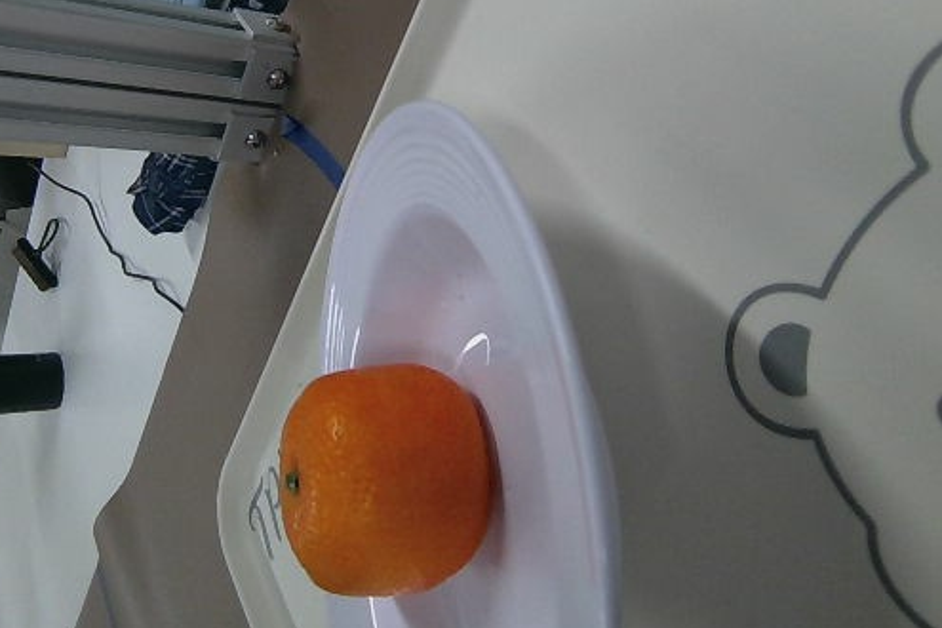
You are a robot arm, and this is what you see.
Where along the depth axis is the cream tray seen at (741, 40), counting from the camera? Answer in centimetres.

22.0 cm.

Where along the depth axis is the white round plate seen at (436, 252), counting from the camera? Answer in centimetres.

24.7 cm.

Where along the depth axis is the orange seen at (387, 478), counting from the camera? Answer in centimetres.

20.8 cm.

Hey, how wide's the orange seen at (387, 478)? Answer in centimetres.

5.6 cm.

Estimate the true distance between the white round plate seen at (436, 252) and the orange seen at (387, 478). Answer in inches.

2.6 in.

